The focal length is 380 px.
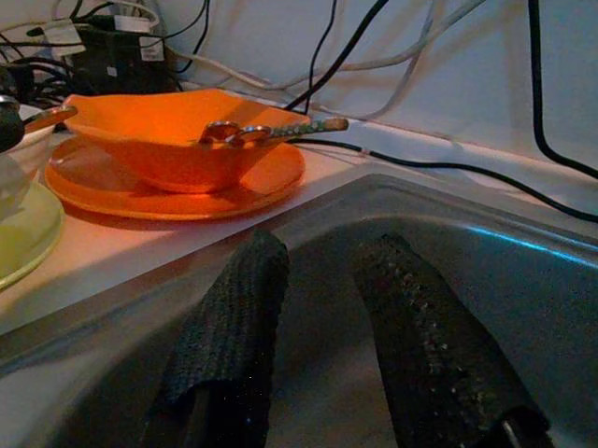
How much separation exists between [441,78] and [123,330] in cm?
35.9

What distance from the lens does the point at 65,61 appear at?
0.581m

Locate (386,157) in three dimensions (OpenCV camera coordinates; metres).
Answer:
(0.104, -0.071, 0.429)

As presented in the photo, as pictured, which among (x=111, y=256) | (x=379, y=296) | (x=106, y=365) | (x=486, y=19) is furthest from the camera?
(x=486, y=19)

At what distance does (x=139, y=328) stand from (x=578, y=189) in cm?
36.3

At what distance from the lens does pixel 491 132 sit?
0.361 metres

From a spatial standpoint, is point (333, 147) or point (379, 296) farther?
point (333, 147)

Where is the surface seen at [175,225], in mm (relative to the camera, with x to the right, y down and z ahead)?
(-87, 5, 267)

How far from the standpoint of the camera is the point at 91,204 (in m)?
0.256

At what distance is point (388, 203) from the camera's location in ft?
1.088

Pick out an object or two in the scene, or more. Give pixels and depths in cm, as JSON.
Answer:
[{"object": "orange plate", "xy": [177, 187], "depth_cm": 29.5}]

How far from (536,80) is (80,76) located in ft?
2.025

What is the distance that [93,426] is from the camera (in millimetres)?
146

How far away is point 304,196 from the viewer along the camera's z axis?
1.084ft

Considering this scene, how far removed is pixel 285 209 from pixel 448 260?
5.73 inches

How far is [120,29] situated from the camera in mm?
577

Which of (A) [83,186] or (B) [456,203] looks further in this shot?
(B) [456,203]

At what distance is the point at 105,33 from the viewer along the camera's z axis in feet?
1.816
